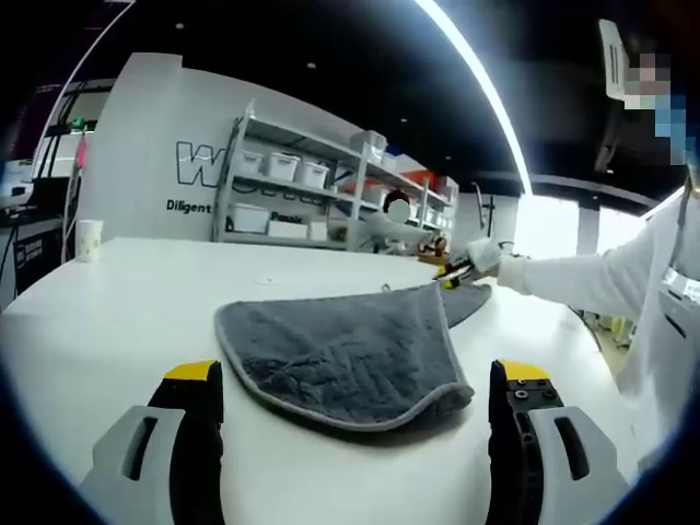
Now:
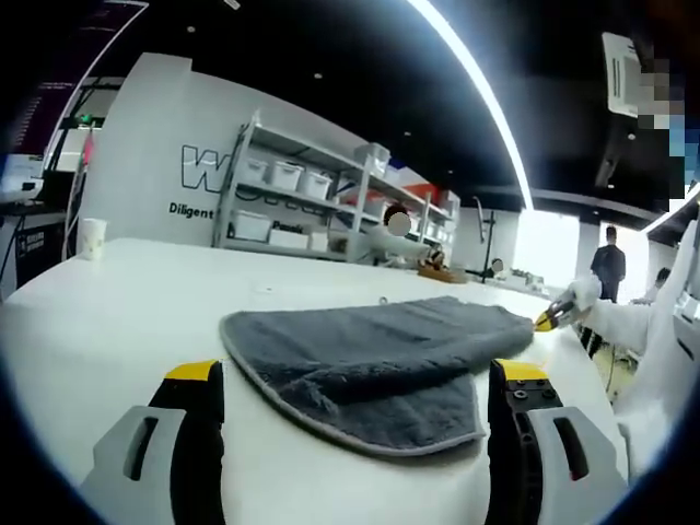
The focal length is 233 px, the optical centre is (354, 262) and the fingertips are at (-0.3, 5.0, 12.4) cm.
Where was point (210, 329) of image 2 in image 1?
[205, 322]
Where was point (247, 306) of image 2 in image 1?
[244, 297]
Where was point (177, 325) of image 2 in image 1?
[172, 319]
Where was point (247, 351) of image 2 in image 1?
[240, 341]
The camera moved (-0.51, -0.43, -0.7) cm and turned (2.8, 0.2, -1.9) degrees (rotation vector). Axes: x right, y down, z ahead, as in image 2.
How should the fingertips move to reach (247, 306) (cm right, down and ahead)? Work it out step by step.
Match in image 1: (244, 297)
Lens distortion: small
Without the rotation = (244, 297) rotated by (-2.8, -0.2, 1.9) degrees = (241, 305)
Disparity in x = 241 - 247 = -6 px, too small to triangulate
Depth ≈ 31.1 cm
Right of the camera ≈ -15.7 cm
Down from the camera ≈ 6.5 cm
Offset = (right, down, depth) - fingertips = (-15.7, 6.5, 31.1) - (-0.3, 5.0, 12.4) = (-15.4, 1.5, 18.7) cm
Is that point where the fingertips would close? no
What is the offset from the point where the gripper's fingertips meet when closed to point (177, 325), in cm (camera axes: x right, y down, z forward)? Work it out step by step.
Match in image 1: (172, 319)
Lens distortion: too large to triangulate
Depth ≈ 19.2 cm
Right of the camera ≈ -19.3 cm
Down from the camera ≈ 6.8 cm
Offset = (right, down, depth) - fingertips = (-19.3, 6.8, 19.2) - (-0.3, 5.0, 12.4) = (-19.0, 1.8, 6.8) cm
Is that point where the fingertips would close? no
